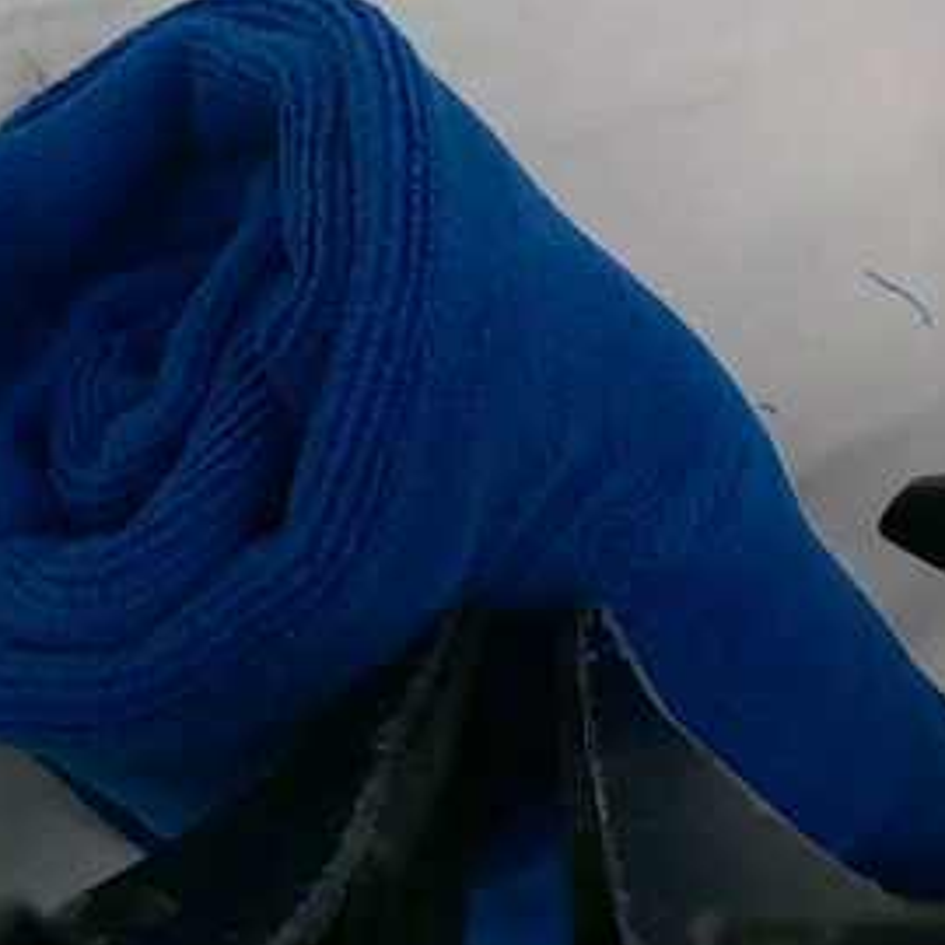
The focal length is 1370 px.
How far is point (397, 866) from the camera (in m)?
0.085
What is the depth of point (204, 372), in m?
0.127
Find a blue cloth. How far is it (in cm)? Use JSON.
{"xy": [236, 376], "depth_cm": 12.3}
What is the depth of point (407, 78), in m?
0.123
